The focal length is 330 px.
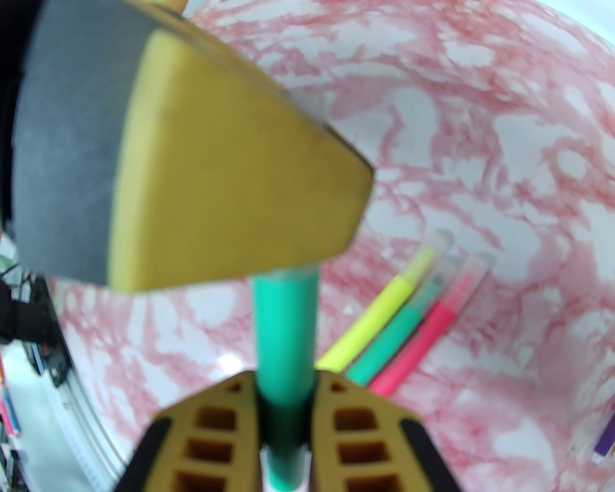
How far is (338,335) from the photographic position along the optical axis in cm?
20.0

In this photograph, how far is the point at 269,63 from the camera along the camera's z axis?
316 mm

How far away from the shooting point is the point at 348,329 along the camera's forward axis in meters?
0.199

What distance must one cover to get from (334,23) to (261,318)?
34.3cm

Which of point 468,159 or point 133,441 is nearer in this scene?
point 468,159

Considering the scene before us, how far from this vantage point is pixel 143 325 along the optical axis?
275mm

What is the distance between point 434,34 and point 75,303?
1.700 ft

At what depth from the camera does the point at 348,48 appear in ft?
0.907

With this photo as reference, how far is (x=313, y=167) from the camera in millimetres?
43

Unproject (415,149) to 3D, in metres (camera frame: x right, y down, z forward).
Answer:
(0.094, -0.061, 0.217)

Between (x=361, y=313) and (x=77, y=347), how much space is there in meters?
0.347

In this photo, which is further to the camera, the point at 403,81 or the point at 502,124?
the point at 403,81

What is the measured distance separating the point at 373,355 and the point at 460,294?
64mm

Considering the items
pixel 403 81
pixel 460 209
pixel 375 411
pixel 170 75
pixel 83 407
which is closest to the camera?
pixel 170 75

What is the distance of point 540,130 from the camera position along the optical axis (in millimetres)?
175

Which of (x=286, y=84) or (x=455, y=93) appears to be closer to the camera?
(x=455, y=93)

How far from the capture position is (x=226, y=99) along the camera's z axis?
0.109ft

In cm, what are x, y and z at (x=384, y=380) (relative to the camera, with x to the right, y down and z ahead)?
(5.6, 8.6, 16.7)

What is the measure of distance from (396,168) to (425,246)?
6.1cm

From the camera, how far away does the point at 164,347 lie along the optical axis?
25.6 centimetres

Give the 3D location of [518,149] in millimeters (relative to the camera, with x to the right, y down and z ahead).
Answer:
(168, -61, 181)

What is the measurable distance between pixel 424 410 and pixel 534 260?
11.8 centimetres

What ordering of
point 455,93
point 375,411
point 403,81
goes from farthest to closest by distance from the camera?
point 403,81 > point 455,93 > point 375,411
